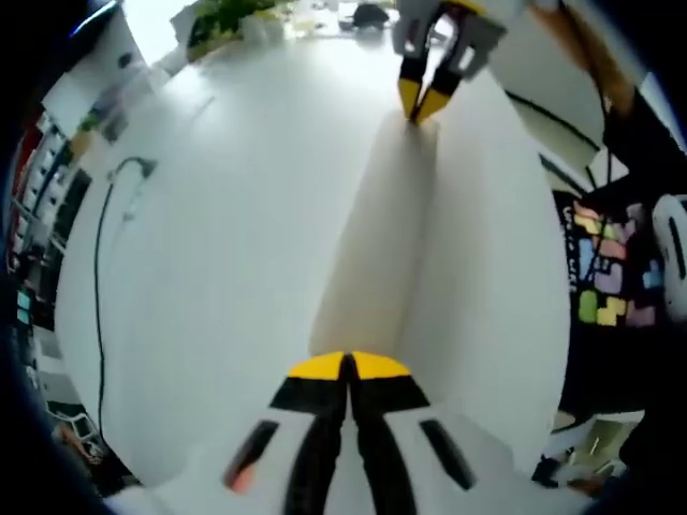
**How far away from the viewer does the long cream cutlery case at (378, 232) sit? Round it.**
Approx. 0.14 m

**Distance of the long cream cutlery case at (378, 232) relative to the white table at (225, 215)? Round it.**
Approx. 0.15 m

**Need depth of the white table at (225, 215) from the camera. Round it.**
Approx. 0.20 m

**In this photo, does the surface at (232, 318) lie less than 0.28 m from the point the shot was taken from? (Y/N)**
Y

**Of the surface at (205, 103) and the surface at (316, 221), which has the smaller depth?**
The surface at (316, 221)

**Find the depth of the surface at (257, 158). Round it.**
Approx. 0.22 m

